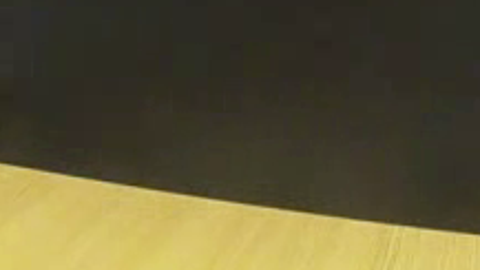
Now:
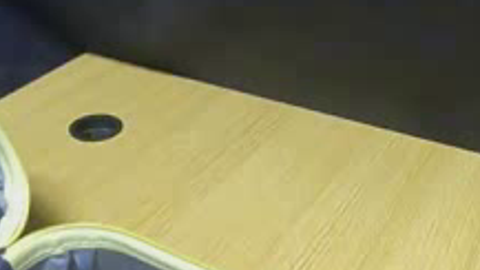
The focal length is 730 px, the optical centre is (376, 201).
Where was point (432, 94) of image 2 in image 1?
[164, 144]
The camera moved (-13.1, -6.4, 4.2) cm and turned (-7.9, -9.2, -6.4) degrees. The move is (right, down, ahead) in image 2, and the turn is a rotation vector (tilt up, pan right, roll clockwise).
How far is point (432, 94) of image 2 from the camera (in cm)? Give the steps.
In image 1: (164, 144)
Lens distortion: too large to triangulate
Estimated depth ≈ 64.8 cm
